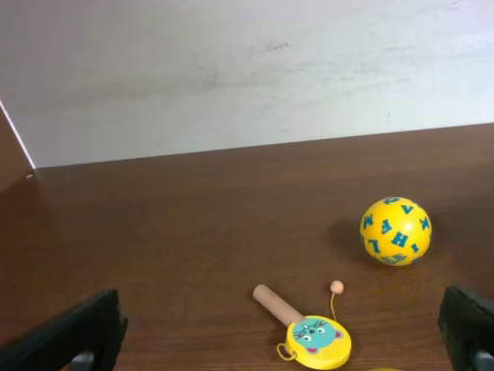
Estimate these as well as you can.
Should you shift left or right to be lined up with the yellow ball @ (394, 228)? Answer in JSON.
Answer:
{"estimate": "right"}
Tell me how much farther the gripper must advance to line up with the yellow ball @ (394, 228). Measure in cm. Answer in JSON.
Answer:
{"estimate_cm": 18.1}
